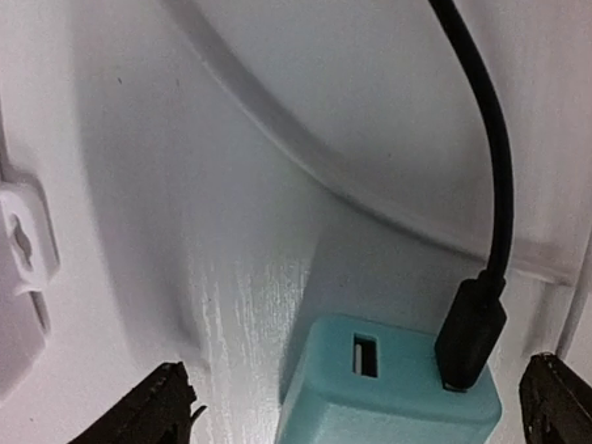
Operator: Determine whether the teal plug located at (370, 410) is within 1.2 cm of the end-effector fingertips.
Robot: no
